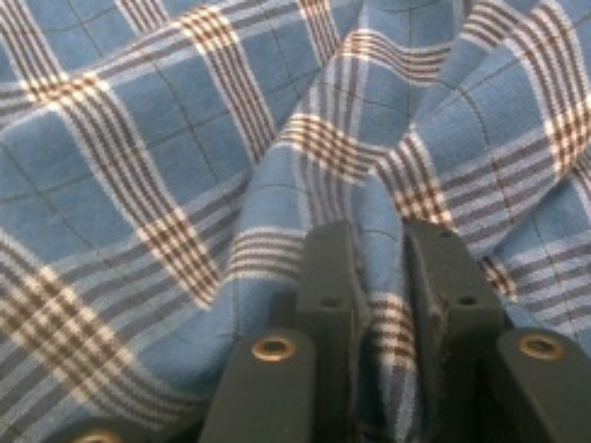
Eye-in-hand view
the spot at pixel 543,197 depth value (centimetres): 11.8
the spot at pixel 289,390 depth value (centimetres): 6.3
the spot at pixel 342,410 depth value (centimetres): 7.6
the spot at pixel 115,335 depth value (centimetres): 9.0
the spot at pixel 124,352 depth value (centimetres): 8.9
